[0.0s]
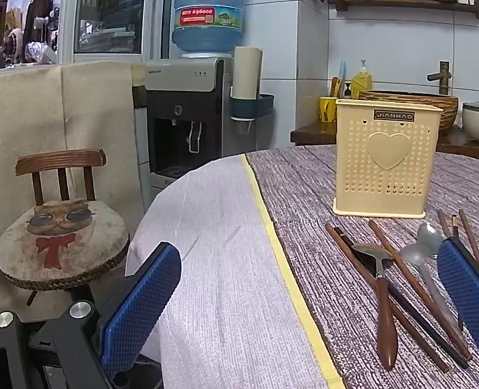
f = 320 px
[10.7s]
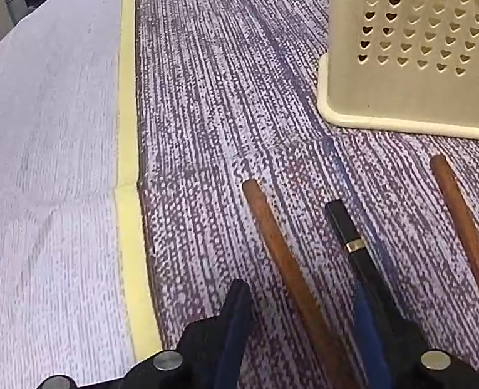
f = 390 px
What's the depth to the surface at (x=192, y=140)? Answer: The camera is 0.179 m from the surface at (x=192, y=140).
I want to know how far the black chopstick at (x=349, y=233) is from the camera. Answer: It's about 0.139 m away.
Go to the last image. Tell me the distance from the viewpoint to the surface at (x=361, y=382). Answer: Roughly 0.109 m.
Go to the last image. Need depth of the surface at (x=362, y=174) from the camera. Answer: Close to 0.158 m.
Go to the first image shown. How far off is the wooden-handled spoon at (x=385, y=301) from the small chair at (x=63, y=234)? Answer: The distance is about 0.607 m.
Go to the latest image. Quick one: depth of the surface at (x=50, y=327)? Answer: About 0.129 m.
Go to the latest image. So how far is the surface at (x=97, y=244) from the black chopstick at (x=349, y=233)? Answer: Approximately 0.100 m.
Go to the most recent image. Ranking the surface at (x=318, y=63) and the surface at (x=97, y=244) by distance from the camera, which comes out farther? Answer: I'd go with the surface at (x=318, y=63).
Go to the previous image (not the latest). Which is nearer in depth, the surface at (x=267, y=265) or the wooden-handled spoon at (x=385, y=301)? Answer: Should be the wooden-handled spoon at (x=385, y=301).
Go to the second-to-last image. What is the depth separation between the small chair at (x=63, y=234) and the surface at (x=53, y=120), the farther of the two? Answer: The surface at (x=53, y=120) is 0.212 m farther back.
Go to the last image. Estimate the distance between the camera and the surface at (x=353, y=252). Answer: About 0.133 m from the camera.
